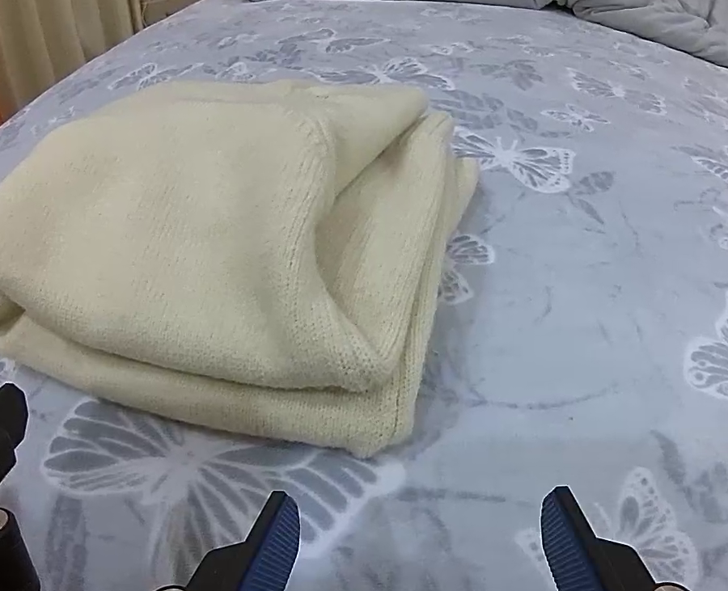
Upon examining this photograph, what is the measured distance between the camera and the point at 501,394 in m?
0.21

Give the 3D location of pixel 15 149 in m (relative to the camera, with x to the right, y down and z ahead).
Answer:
(-0.414, -0.190, 0.477)

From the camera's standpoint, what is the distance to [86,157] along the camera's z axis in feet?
0.72

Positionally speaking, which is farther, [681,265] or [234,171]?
[681,265]

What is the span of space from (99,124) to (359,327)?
0.18 m

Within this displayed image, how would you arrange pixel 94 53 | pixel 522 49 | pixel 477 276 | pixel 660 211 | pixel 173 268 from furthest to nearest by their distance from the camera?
1. pixel 94 53
2. pixel 522 49
3. pixel 660 211
4. pixel 477 276
5. pixel 173 268

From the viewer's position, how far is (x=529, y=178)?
1.155 ft

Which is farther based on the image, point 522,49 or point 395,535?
point 522,49

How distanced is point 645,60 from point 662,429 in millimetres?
789

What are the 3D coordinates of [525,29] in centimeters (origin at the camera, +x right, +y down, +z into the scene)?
(26.5, -48.4, 77.4)

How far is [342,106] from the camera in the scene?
0.836ft

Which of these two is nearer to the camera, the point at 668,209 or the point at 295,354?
the point at 295,354

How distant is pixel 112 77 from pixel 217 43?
172 mm

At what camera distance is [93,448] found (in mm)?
196

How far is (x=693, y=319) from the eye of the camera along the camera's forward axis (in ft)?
0.80

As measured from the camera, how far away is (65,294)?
18.9cm

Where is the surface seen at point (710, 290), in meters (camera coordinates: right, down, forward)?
(0.213, -0.011, 0.261)

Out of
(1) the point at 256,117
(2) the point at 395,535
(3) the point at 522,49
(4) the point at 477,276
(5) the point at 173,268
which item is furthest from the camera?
(3) the point at 522,49

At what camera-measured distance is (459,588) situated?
15.1cm

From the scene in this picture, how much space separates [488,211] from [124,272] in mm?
220

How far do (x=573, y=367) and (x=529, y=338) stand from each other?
2.6cm

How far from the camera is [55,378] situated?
0.23 m

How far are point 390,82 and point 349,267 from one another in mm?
374
